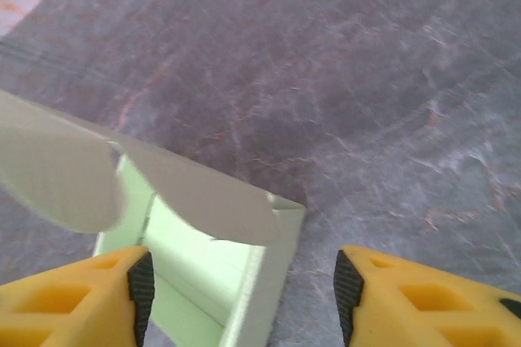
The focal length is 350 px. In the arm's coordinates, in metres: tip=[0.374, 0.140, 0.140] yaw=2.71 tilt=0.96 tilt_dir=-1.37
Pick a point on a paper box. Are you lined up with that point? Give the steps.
Paper box: at (89, 189)
Going straight down, the gripper lands at: (391, 243)
Error right in the image ≈ -0.033 m
Error up in the image ≈ 0.020 m
Image right, in the arm's axes = (cos(yaw), sin(yaw)) = (cos(2.71), sin(2.71)) = (-0.908, 0.418)
Image up, in the arm's axes = (-sin(yaw), cos(yaw)) = (-0.418, -0.908)
Move = error right × image right + error up × image up = -0.033 × (-0.908, 0.418) + 0.020 × (-0.418, -0.908) = (0.022, -0.032) m
Goal = tip + move = (0.374, 0.140) + (0.022, -0.032) = (0.396, 0.108) m
Length of the move = √(0.022² + (-0.032)²) = 0.039 m
Lined up (within 0.02 m)? 0.039 ≥ 0.02, so no
